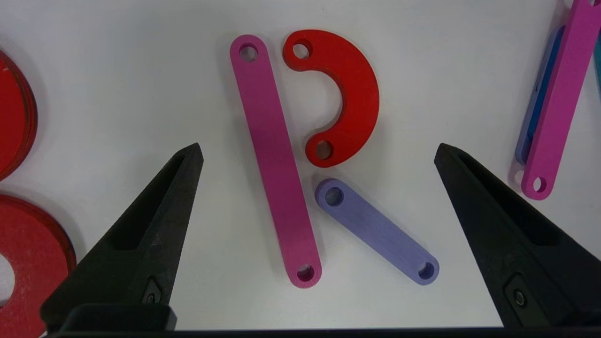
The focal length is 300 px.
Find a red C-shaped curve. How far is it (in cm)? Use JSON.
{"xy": [349, 93], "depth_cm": 15.3}
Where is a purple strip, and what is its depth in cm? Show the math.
Position in the image: (378, 229)
Opposite edges: (367, 244), (387, 218)
Span in pixels = √((387 - 367)² + (244 - 218)²) = 33 px
Actual span ≈ 1.8 cm
Depth = focal length · actual span / span in pixels = 300 · 1.8 / 33 = 16.4 cm
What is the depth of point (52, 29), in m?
0.131
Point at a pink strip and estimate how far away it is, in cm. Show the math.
Position in the image: (274, 160)
Opposite edges: (244, 35), (308, 287)
Span in pixels = √((308 - 244)² + (287 - 35)²) = 260 px
Actual span ≈ 12.7 cm
Depth = focal length · actual span / span in pixels = 300 · 12.7 / 260 = 14.7 cm
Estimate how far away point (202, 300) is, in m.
0.152
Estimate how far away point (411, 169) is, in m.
0.170
